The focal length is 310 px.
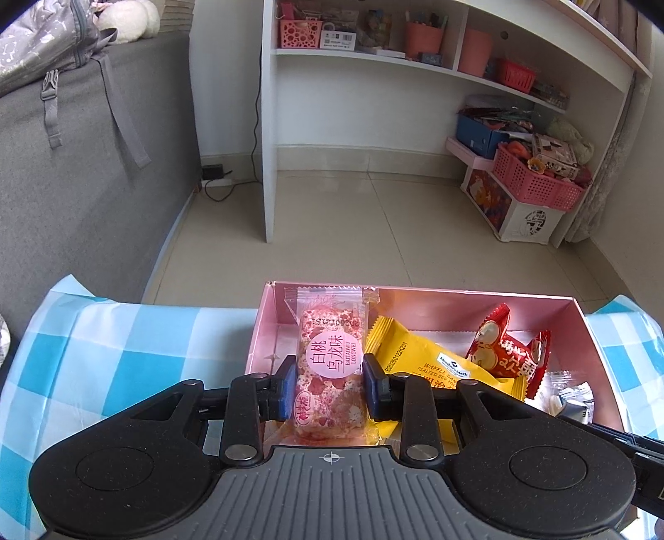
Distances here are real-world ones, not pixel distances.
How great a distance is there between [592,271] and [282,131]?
118.3cm

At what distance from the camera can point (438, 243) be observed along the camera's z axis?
83.6 cm

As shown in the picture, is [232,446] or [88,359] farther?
[88,359]

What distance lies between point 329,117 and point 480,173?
552mm

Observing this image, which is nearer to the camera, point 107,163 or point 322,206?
point 107,163

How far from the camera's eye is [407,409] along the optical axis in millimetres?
79

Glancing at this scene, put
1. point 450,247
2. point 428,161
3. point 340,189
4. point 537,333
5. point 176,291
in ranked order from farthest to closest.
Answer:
point 428,161
point 340,189
point 450,247
point 176,291
point 537,333

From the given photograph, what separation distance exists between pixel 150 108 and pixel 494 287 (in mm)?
918

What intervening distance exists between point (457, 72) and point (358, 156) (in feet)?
1.559

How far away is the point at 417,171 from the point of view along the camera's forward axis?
1088 mm

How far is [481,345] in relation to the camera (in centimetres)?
19.5

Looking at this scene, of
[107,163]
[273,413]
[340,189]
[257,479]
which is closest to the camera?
[257,479]

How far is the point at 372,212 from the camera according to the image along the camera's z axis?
2.960ft

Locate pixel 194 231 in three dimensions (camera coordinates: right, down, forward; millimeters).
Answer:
(-376, -151, 772)

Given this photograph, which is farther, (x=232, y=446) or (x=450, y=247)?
(x=450, y=247)

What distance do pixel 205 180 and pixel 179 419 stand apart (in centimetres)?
99.5

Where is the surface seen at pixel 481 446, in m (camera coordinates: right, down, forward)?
(0.034, 0.036, 0.058)

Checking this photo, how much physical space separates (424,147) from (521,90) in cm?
43.6

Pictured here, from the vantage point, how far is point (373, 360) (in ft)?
0.436

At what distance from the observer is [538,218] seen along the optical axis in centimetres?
81.8

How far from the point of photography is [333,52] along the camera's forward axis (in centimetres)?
61.8

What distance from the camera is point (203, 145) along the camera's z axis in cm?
86.3

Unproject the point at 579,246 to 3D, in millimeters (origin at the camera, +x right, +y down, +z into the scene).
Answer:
(890, -148, 852)
